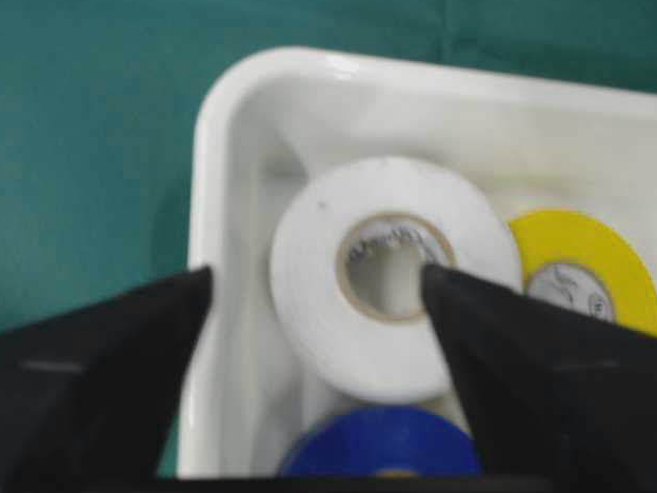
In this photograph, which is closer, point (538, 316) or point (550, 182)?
point (538, 316)

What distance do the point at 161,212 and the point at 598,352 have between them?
167 mm

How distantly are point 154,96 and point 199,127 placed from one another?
0.052 m

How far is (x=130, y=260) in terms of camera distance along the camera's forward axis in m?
0.223

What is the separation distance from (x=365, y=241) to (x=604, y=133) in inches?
3.57

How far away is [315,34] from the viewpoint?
0.850 ft

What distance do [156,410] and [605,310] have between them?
0.567ft

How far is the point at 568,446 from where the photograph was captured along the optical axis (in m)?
0.083

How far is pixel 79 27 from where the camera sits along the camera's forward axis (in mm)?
237

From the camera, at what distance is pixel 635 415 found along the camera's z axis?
7.9cm

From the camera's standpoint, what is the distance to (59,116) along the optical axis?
228 millimetres

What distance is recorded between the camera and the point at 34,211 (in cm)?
21.9

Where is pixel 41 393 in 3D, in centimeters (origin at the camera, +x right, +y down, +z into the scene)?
(-3.4, 1.8, 8.1)

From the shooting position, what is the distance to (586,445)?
0.258ft

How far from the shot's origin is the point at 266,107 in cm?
21.2

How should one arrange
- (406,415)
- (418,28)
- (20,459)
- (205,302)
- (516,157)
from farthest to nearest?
(418,28) → (516,157) → (406,415) → (205,302) → (20,459)

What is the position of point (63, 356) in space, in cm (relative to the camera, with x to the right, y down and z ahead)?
(-3.6, 1.5, 9.2)

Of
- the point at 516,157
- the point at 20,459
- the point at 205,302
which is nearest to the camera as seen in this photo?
the point at 20,459

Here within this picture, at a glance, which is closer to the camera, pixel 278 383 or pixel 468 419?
pixel 468 419

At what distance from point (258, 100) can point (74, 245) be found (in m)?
0.076

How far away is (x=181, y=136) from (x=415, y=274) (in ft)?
0.307

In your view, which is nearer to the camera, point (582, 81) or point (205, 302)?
point (205, 302)

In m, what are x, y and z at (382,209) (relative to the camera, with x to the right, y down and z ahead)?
(0.017, -0.012, 0.217)
